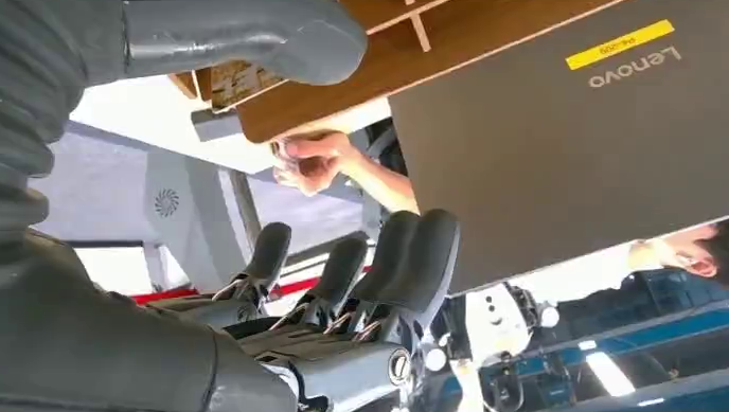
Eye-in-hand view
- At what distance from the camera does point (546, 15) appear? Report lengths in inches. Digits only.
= 7.9
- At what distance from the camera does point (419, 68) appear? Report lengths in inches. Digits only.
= 8.4
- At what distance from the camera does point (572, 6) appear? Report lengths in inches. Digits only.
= 7.8
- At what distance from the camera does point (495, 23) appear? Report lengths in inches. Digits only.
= 8.1
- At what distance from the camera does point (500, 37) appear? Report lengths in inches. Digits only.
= 8.1
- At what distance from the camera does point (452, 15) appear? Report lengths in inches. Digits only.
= 8.4
